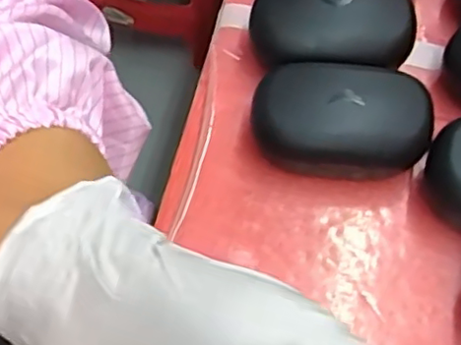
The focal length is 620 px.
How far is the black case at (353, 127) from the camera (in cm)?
31.5
